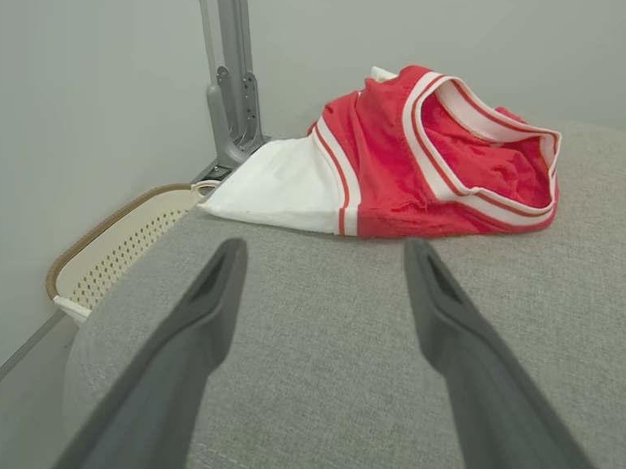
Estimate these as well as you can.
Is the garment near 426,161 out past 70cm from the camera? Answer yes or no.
No

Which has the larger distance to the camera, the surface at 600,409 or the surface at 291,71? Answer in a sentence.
I think the surface at 291,71.

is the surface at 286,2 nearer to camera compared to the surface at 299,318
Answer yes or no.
No

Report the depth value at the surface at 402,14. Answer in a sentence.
It's 74.3cm away.

